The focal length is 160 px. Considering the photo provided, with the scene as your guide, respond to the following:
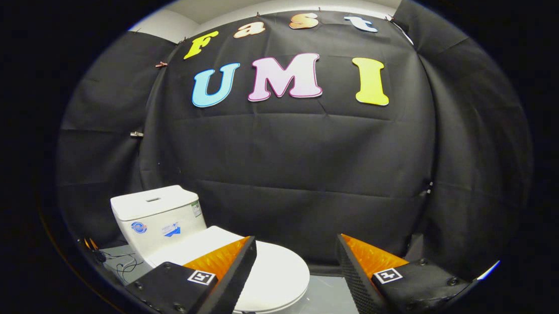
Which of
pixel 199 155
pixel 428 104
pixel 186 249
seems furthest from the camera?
pixel 199 155

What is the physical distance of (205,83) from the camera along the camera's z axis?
82.9 centimetres

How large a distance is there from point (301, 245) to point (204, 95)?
3.461ft

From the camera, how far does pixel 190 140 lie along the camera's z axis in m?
0.837

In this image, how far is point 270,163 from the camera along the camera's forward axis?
705 millimetres

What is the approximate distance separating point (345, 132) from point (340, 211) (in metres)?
0.379

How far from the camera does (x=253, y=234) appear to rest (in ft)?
2.403

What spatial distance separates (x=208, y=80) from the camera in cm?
82.3

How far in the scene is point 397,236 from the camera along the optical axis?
53.6 cm

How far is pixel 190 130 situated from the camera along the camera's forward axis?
840 millimetres

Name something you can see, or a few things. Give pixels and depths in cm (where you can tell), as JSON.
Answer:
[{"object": "cistern", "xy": [155, 218]}, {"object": "grey floor", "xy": [318, 308]}, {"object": "white toilet", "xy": [192, 243], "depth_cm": 40.0}]

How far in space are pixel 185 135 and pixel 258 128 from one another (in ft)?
1.547

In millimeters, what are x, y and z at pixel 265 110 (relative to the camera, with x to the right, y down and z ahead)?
(-64, -241, 713)

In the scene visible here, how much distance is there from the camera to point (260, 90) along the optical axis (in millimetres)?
724

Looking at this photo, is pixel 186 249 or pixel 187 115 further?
pixel 187 115

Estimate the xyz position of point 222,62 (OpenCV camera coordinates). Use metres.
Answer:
(-0.367, -0.666, 0.806)

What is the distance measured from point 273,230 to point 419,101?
0.988m

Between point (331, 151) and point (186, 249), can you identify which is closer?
point (186, 249)
